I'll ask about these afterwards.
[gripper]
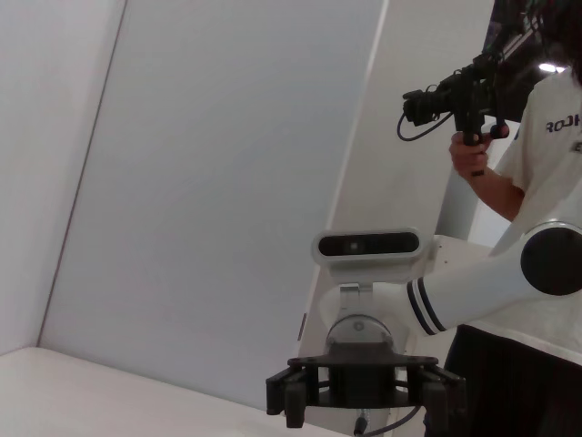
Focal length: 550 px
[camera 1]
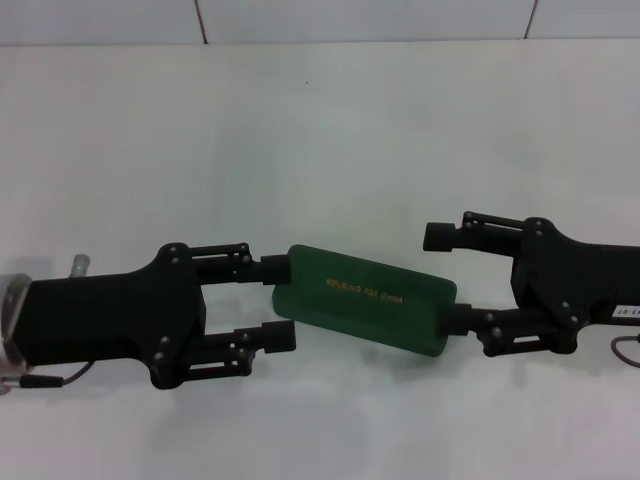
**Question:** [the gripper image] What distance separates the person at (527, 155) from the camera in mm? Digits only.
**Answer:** 1089

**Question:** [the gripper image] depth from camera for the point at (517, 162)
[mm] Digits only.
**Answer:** 1104

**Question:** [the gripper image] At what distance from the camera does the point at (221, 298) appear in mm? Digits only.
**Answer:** 840

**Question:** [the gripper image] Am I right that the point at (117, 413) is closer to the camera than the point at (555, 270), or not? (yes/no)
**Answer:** No

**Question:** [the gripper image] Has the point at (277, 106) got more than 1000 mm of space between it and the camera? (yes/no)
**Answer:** No

